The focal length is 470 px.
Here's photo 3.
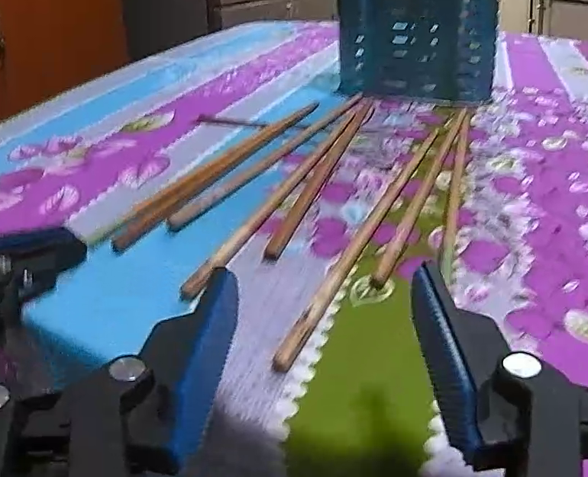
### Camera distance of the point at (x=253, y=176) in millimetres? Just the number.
292

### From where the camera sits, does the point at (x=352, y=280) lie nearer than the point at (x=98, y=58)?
Yes.

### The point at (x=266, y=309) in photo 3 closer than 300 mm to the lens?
Yes.

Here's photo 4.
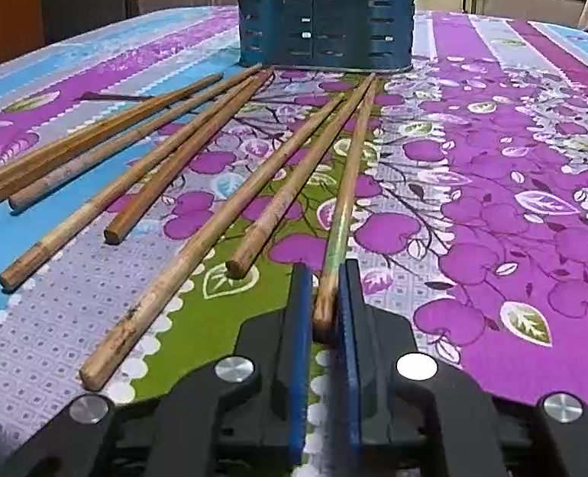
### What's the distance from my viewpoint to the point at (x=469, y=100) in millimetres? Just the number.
288

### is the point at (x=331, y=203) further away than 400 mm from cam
No.

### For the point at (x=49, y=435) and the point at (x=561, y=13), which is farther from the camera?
point at (x=561, y=13)

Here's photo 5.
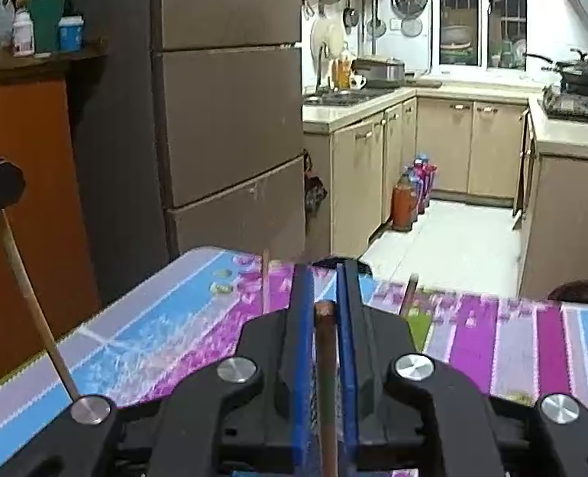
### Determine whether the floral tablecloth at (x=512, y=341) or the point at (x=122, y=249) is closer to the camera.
floral tablecloth at (x=512, y=341)

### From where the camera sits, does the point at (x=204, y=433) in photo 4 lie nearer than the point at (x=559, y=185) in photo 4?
Yes.

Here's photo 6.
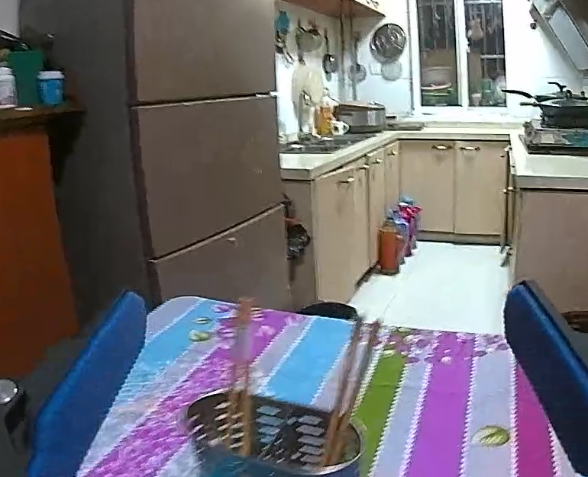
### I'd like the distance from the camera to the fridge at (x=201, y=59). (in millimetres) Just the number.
1074

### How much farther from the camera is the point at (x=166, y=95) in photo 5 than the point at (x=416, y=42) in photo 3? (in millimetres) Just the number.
569

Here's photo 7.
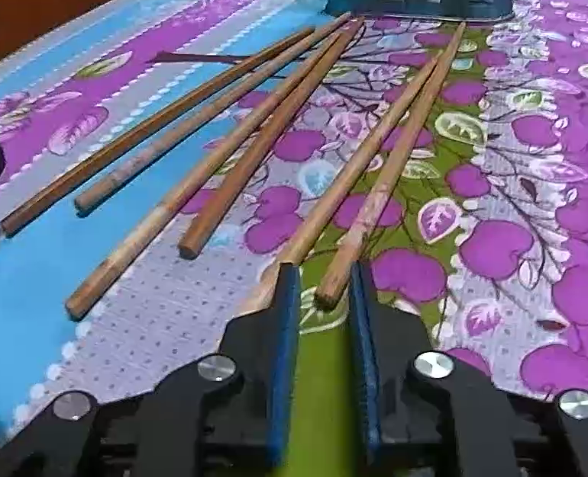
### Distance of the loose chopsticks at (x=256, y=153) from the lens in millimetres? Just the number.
189

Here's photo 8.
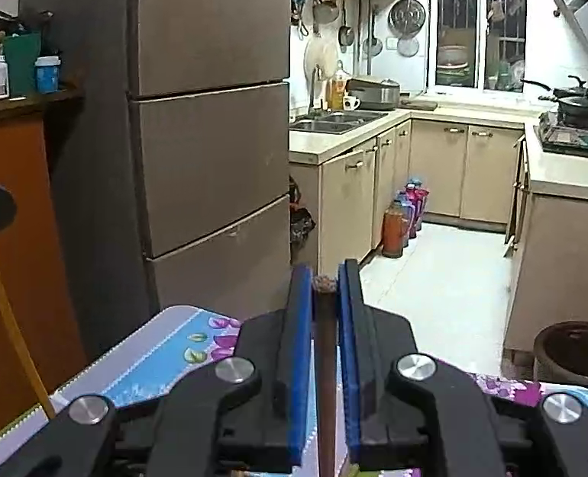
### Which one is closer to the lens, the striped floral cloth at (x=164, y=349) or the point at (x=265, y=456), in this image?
point at (x=265, y=456)

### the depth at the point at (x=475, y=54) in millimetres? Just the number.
3157

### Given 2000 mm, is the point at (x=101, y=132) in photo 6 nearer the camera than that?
Yes.

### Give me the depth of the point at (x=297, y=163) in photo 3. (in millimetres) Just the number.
306

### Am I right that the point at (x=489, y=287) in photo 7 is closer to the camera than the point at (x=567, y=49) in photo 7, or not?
Yes.

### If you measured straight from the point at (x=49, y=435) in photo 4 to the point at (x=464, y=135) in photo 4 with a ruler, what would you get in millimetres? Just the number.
234

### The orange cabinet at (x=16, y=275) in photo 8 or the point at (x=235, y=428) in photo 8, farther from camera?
orange cabinet at (x=16, y=275) in photo 8

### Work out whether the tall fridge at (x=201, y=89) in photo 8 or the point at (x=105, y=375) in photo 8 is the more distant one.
tall fridge at (x=201, y=89) in photo 8

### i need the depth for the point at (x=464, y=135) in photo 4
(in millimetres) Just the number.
236

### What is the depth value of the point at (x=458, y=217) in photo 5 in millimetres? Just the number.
2933

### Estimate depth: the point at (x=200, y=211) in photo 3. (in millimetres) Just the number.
257

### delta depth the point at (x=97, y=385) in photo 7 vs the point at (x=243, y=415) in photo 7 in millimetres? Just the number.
45

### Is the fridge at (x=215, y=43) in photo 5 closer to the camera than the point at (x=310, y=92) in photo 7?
No.

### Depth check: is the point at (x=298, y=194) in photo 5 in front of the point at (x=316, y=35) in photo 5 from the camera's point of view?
Yes.

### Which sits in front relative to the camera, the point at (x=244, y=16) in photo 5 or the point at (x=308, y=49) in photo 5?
point at (x=244, y=16) in photo 5

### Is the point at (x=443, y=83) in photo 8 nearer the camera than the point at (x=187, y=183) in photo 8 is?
No.

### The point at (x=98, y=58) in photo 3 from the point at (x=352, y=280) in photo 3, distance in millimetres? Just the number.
1053

